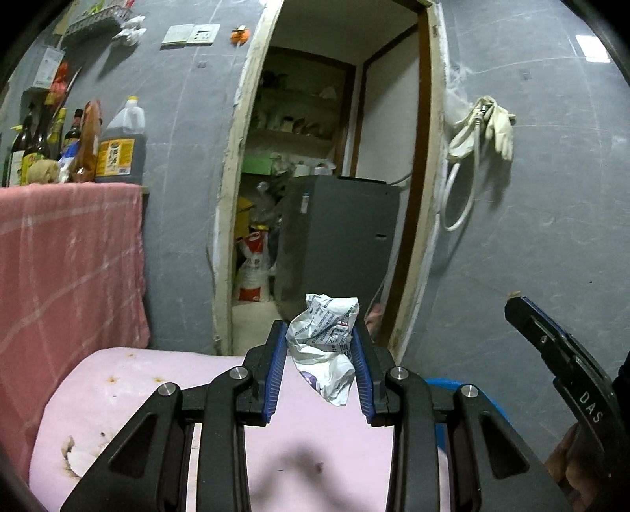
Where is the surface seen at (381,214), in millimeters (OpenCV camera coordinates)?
(329, -259, 1174)

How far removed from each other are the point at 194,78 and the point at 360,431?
0.828 meters

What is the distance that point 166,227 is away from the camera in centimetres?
55.4

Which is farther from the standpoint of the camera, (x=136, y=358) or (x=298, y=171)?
(x=298, y=171)

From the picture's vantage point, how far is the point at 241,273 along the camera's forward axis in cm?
155.8

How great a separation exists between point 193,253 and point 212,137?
32.1 centimetres

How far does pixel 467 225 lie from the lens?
0.772 metres

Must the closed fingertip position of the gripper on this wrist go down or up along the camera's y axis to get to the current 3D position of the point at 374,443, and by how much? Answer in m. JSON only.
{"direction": "down", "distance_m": 0.154}

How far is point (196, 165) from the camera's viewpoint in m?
0.539

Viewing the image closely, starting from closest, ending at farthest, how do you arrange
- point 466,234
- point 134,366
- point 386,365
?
point 386,365 → point 134,366 → point 466,234

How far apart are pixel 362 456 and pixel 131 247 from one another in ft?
1.866

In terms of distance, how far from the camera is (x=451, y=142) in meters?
0.640

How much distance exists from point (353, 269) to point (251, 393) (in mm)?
1146

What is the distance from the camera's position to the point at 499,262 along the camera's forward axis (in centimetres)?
63.3

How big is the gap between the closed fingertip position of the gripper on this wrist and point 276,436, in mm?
165

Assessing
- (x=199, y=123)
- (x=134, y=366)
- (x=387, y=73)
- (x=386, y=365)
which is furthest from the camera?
(x=387, y=73)

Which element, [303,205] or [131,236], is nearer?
[131,236]

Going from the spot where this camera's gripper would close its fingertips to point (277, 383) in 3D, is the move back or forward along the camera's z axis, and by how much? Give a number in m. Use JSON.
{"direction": "back", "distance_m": 0.045}

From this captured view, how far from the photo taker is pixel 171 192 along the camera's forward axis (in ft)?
1.752

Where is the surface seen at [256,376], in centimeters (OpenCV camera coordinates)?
(-2.1, 3.9, 7.8)

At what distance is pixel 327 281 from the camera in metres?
1.169

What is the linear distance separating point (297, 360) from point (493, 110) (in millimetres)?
920

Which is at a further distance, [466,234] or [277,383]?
[466,234]

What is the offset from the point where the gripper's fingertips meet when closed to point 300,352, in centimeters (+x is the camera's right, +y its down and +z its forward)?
(-0.7, 0.6, -2.2)

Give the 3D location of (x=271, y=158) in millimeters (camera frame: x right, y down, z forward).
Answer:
(-353, -835, 1731)

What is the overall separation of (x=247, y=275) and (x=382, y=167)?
1121 millimetres

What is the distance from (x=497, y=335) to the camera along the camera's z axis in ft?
2.011
